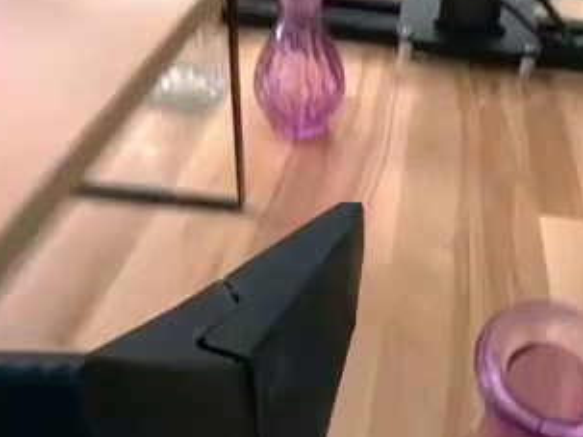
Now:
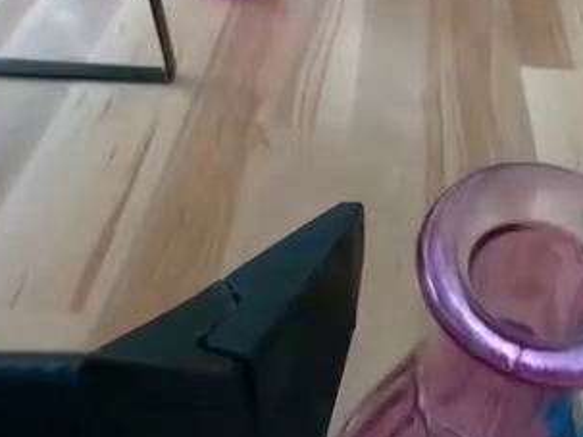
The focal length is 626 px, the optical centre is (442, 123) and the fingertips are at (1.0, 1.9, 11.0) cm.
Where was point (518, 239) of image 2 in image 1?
[538, 355]
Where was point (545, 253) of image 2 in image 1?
[557, 365]
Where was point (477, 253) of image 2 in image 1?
[511, 363]
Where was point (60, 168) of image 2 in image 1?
[144, 282]
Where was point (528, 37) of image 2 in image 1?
[546, 189]
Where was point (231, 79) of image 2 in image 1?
[289, 213]
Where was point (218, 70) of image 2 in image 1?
[279, 204]
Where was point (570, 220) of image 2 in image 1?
[576, 342]
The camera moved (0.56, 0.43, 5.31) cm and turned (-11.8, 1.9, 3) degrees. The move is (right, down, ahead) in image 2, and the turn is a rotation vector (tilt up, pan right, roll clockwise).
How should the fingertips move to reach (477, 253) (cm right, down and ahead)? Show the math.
Match in image 1: (511, 363)
Lens distortion: small
Without the rotation = (511, 363) rotated by (11.8, -1.9, -3) degrees = (495, 221)
Disparity in y = 221 - 253 = -32 px
Pixels from centre = 221 - 123 = 98 px
Depth = (focal length × move down - pixels from centre × move ahead) / disparity = (626 × 0.43 - 98 × 5.31) / (-32) = (269.18 - 520.38) / (-32) = -251.2 / (-32) = 7.8 cm
Right of the camera = (x - centre x) × depth / focal length = (477 - 442) × 7.8 / 626 = 0.4 cm
Down from the camera = (y - centre y) × depth / focal length = (253 - 123) × 7.8 / 626 = 1.6 cm
From the fingertips = (right, down, depth) - fingertips = (0.4, 1.6, 7.8) - (1.0, 1.9, 11.0) = (-0.6, -0.3, -3.2) cm
Between the fingers? maybe
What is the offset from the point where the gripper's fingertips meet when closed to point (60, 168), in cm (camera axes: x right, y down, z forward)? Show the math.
Match in image 1: (144, 282)
Lens distortion: small
Without the rotation = (144, 282) rotated by (11.8, -1.9, -3) degrees = (134, 167)
Disparity in x = 134 - 60 = 74 px
Pixels from centre = 134 - 442 = -308 px
Depth = (focal length × move right - pixels from centre × move ahead) / disparity = (626 × 0.56 - (-308) × 5.31) / 74 = (350.56 - (-1635.48)) / 74 = 1986.04 / 74 = 26.8 cm
Right of the camera ≈ -16.5 cm
Down from the camera ≈ 2.0 cm
From the fingertips = (right, down, depth) - fingertips = (-16.5, 2.0, 26.8) - (1.0, 1.9, 11.0) = (-17.5, 0.1, 15.8) cm
Between the fingers? no
